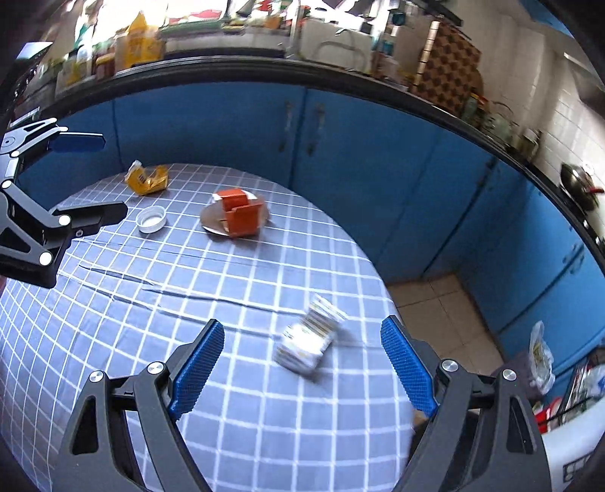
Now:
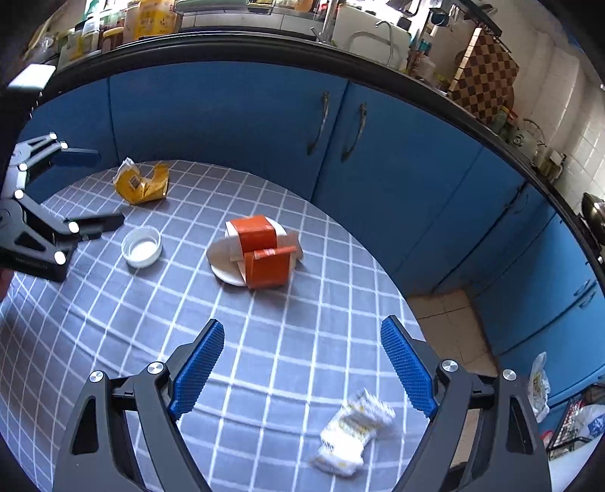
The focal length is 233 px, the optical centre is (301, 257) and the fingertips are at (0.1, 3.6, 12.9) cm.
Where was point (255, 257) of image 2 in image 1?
[233, 211]
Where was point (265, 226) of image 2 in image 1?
[240, 194]
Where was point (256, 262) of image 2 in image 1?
[235, 216]
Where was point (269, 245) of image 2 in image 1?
[243, 204]
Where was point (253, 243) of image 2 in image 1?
[231, 204]
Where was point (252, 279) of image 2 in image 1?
[233, 229]
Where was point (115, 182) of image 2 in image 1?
[126, 179]
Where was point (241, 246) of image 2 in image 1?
[223, 208]
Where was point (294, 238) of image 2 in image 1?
[262, 201]
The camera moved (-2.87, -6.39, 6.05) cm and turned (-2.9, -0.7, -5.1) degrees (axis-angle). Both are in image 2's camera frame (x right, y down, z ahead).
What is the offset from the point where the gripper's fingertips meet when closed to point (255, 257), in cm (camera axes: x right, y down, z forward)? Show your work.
In image 1: (233, 211)
Lens distortion: small
Corrected for the turn = (233, 211) rotated by (2.9, 0.7, 5.1) degrees = (240, 193)
Disparity in y = 193 - 257 = -64 px
Pixels from centre = 193 - 257 = -64 px
Depth = (focal length * move down - pixels from centre * move ahead) / disparity = (233 * (-6.39) - (-64) * 6.05) / (-64) = (-1488.87 - (-387.2)) / (-64) = -1101.67 / (-64) = 17.2 cm
Right of the camera = (x - centre x) * depth / focal length = (255 - 301) * 17.2 / 233 = -3.4 cm
Down from the camera = (y - centre y) * depth / focal length = (257 - 257) * 17.2 / 233 = 0.0 cm
Offset = (right, down, depth) - fingertips = (-3.4, 0.0, 17.2) - (0.1, 3.6, 12.9) = (-3.5, -3.6, 4.3) cm
Between the fingers? no
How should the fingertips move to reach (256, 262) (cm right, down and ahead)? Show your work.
In image 1: (235, 216)
Lens distortion: small
Corrected for the turn = (235, 216) rotated by (2.9, 0.7, 5.1) degrees = (242, 198)
Disparity in y = 198 - 262 = -64 px
Pixels from centre = 198 - 257 = -59 px
Depth = (focal length * move down - pixels from centre * move ahead) / disparity = (233 * (-6.39) - (-59) * 6.05) / (-64) = (-1488.87 - (-356.95)) / (-64) = -1131.92 / (-64) = 17.7 cm
Right of the camera = (x - centre x) * depth / focal length = (256 - 301) * 17.7 / 233 = -3.4 cm
Down from the camera = (y - centre y) * depth / focal length = (262 - 257) * 17.7 / 233 = 0.4 cm
Offset = (right, down, depth) - fingertips = (-3.4, 0.4, 17.7) - (0.1, 3.6, 12.9) = (-3.5, -3.2, 4.8) cm
Between the fingers? no
